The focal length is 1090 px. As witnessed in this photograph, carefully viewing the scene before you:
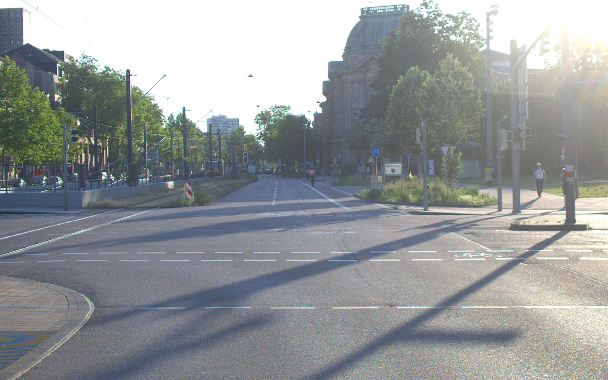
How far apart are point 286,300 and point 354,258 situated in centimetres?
608

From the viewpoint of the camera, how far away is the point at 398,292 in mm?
13577

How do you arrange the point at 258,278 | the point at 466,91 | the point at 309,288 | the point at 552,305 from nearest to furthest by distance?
the point at 552,305 → the point at 309,288 → the point at 258,278 → the point at 466,91

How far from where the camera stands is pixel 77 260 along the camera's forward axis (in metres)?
18.3

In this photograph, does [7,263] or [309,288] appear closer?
[309,288]

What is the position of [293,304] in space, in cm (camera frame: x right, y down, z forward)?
(-10, 134, 1235)

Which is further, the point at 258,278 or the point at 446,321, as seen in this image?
the point at 258,278

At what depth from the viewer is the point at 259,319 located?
36.8ft

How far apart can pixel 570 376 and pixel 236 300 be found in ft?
17.6

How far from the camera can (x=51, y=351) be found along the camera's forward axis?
915 cm

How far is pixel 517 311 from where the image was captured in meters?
11.9

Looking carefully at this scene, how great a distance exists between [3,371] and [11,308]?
3.78 m

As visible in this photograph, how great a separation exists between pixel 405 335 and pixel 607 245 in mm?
12647

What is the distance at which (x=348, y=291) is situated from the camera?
1376cm

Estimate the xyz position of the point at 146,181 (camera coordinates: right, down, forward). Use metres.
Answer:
(-8.83, -0.28, 61.53)

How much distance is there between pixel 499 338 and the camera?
32.6 ft

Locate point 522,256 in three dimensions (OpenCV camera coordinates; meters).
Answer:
(3.82, 1.22, 18.77)

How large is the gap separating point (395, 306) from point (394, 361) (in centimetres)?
366

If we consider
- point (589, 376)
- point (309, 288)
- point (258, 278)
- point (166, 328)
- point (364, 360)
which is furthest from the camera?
point (258, 278)

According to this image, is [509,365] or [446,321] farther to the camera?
[446,321]

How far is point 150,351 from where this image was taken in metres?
9.28

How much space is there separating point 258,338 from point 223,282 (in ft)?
16.2

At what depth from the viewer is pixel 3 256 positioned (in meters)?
19.8
